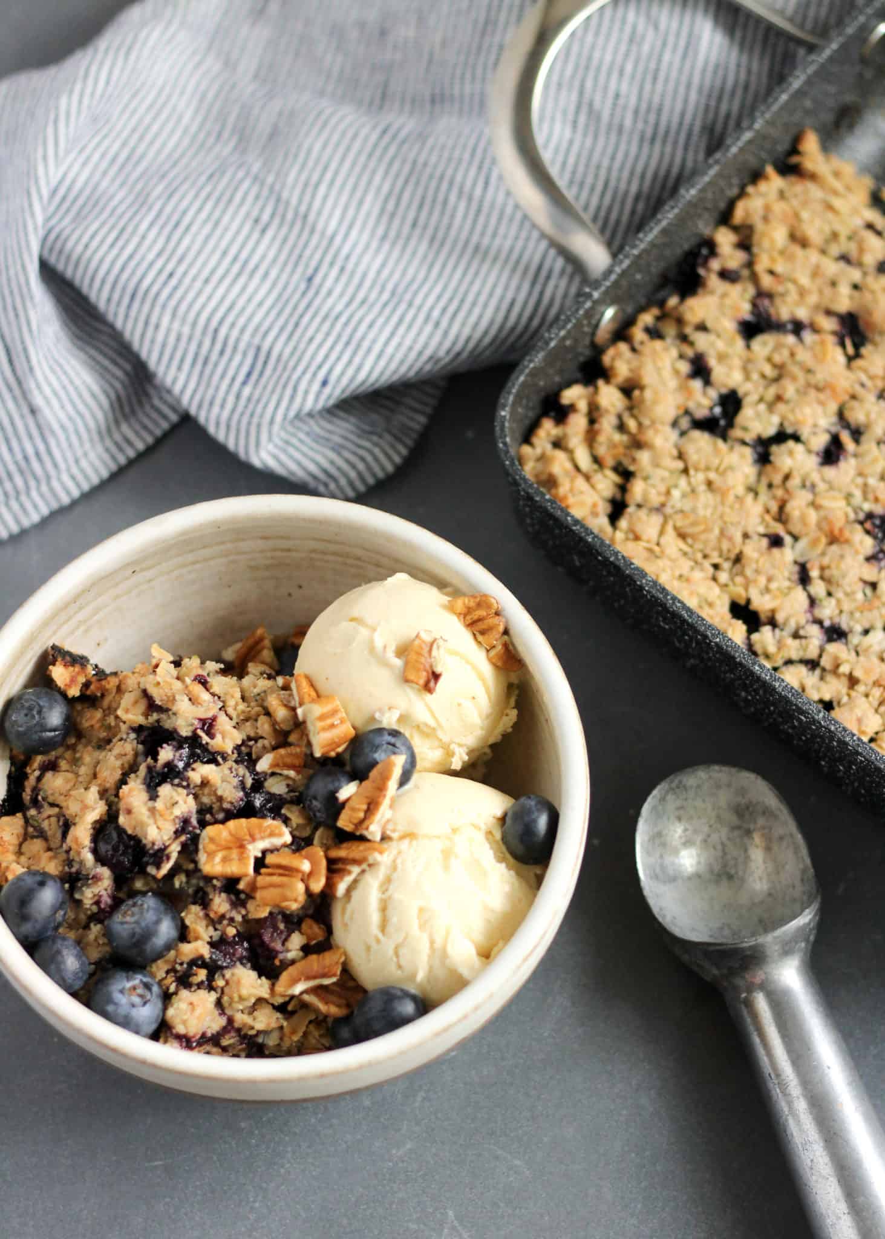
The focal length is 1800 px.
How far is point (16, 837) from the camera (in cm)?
41.4
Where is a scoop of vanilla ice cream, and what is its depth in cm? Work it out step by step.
Location: (434, 892)
Endpoints: (389, 984), (484, 783)
Apparent size = sqrt((484 - 389)**2 + (984 - 783)**2) = 222 px
Real size ~ 5.0 cm
Distance from the camera = focal length * real size / apparent size = 1800 * 5.0 / 222 = 40.5 cm
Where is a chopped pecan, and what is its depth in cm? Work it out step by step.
Location: (238, 845)
Endpoints: (198, 861), (284, 827)
Apparent size = sqrt((284 - 198)**2 + (861 - 827)**2) = 92 px
Real size ~ 2.1 cm
Distance from the camera = focal length * real size / apparent size = 1800 * 2.1 / 92 = 41.1 cm
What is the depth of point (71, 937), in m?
0.404
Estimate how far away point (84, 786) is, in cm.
41.5
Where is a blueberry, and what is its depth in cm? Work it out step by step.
Location: (385, 1011)
Endpoints: (343, 1029), (420, 996)
Apparent size = sqrt((420 - 343)**2 + (1029 - 996)**2) = 84 px
Real size ~ 1.8 cm
Distance from the camera = focal length * real size / apparent size = 1800 * 1.8 / 84 = 38.6 cm
